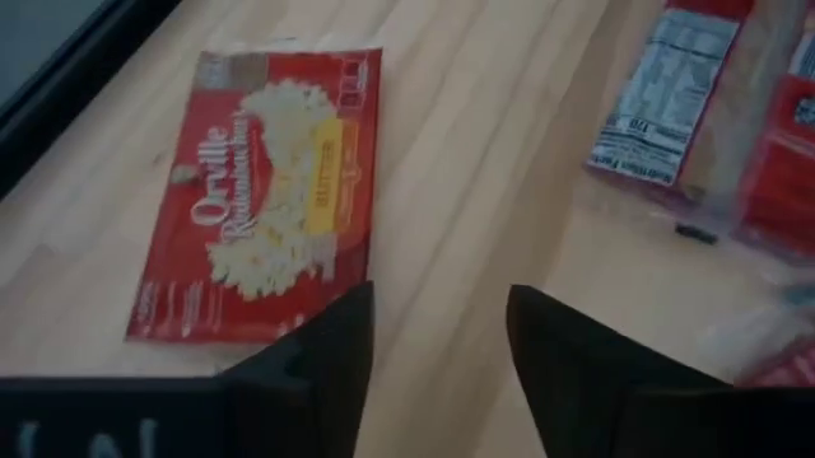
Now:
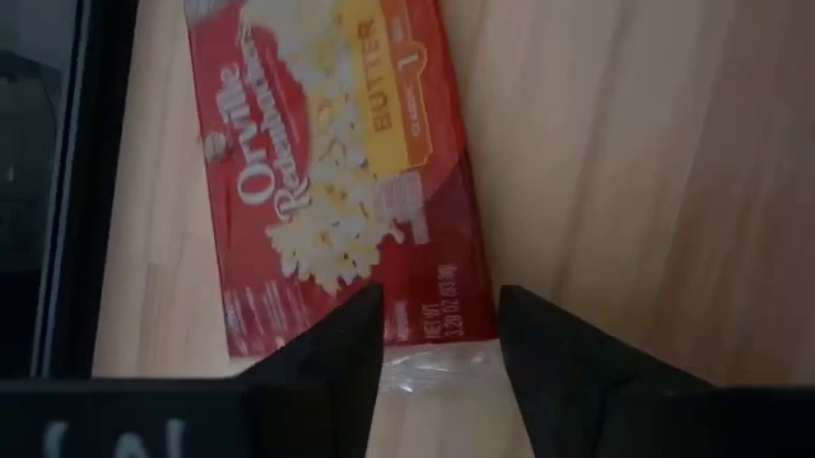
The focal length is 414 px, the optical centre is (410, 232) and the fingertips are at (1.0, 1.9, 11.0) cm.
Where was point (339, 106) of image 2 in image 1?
[295, 182]
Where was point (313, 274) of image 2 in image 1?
[238, 284]
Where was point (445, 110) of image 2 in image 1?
[362, 208]
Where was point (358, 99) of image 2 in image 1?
[310, 183]
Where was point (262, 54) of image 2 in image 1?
[250, 131]
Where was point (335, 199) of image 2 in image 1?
[273, 238]
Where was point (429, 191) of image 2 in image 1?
[340, 250]
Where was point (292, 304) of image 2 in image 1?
[210, 303]
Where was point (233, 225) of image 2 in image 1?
[177, 234]
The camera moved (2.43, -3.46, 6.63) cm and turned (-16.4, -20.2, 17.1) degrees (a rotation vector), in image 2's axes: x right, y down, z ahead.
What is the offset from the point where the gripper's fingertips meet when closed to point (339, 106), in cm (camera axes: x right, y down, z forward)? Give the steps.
Same point in image 1: (295, 182)
Lens distortion: small
Corrected for the turn = (295, 182) rotated by (16.4, 20.2, -17.1) degrees = (412, 76)
Shift in x = 412 - 339 = 73 px
Pixels from centre = 412 - 410 = 2 px
Depth = (focal length * move right - pixels from centre * move ahead) / shift = (414 * 2.43 - 2 * 6.63) / 73 = (1006.02 - 13.26) / 73 = 992.76 / 73 = 13.6 cm
Right of the camera = (x - centre x) * depth / focal length = (339 - 410) * 13.6 / 414 = -2.3 cm
Down from the camera = (y - centre y) * depth / focal length = (106 - 232) * 13.6 / 414 = -4.1 cm
Offset = (right, down, depth) - fingertips = (-2.3, -4.1, 13.6) - (1.0, 1.9, 11.0) = (-3.3, -6.0, 2.6) cm
Between the fingers? no
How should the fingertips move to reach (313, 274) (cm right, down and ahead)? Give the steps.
Same point in image 1: (238, 284)
Lens distortion: small
Corrected for the turn = (238, 284) rotated by (16.4, 20.2, -17.1) degrees = (396, 190)
Shift in y = 190 - 274 = -84 px
Pixels from centre = 190 - 232 = -42 px
Depth = (focal length * move down - pixels from centre * move ahead) / shift = (414 * (-3.46) - (-42) * 6.63) / (-84) = (-1432.44 - (-278.46)) / (-84) = -1153.98 / (-84) = 13.7 cm
Right of the camera = (x - centre x) * depth / focal length = (313 - 410) * 13.7 / 414 = -3.2 cm
Down from the camera = (y - centre y) * depth / focal length = (274 - 232) * 13.7 / 414 = 1.4 cm
Offset = (right, down, depth) - fingertips = (-3.2, 1.4, 13.7) - (1.0, 1.9, 11.0) = (-4.2, -0.5, 2.7) cm
Between the fingers? no
